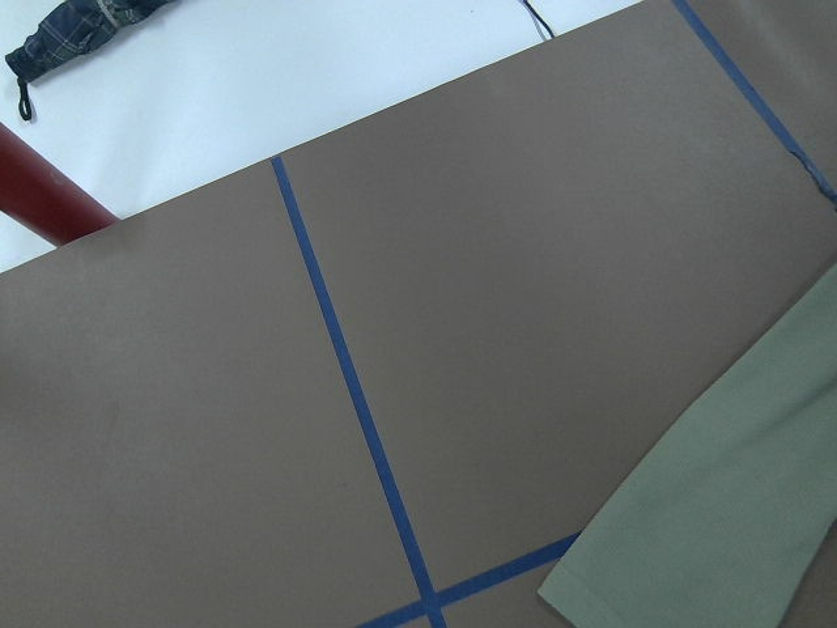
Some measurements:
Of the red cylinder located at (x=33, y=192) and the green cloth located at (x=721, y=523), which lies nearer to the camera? Between the red cylinder located at (x=33, y=192) and the green cloth located at (x=721, y=523), the one closer to the camera is the green cloth.
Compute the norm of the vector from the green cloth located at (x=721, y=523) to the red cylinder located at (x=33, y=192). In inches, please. The direct distance between the green cloth located at (x=721, y=523) and the red cylinder located at (x=33, y=192) works out to 25.1 inches.
